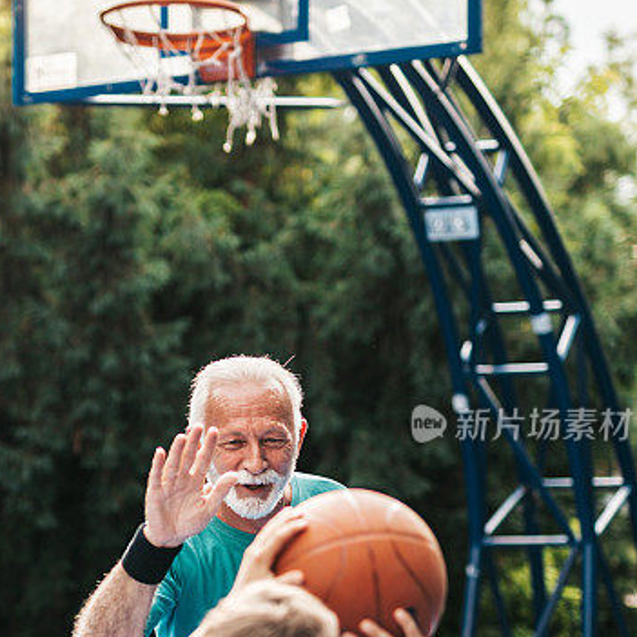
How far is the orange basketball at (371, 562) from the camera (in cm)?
239.5
